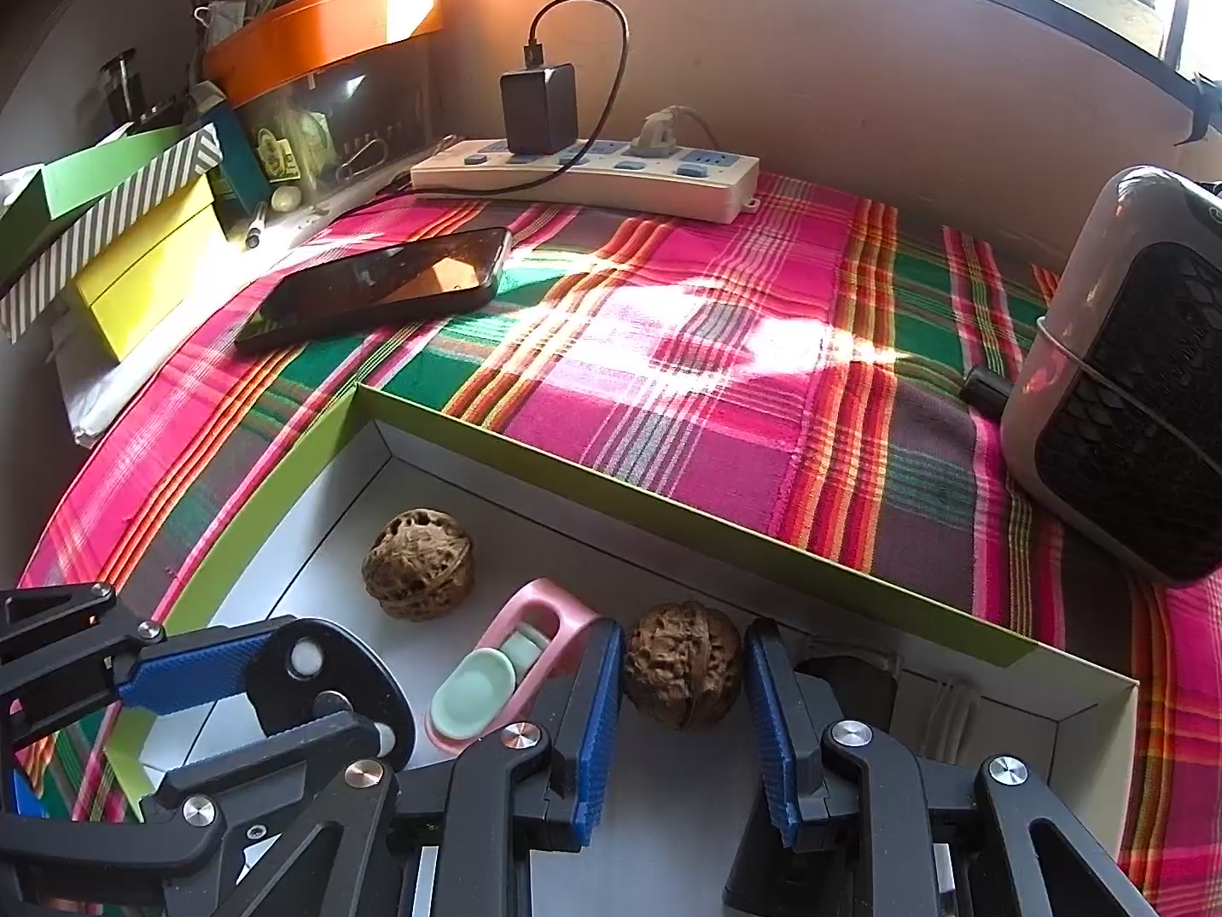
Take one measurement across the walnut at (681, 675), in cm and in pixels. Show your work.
Physical span ≈ 2.9 cm
Edge pixels: (674, 728), (692, 601)
Apparent span = √((692 - 674)² + (728 - 601)²) = 128 px
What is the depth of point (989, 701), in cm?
11.9
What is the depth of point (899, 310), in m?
0.236
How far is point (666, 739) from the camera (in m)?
0.118
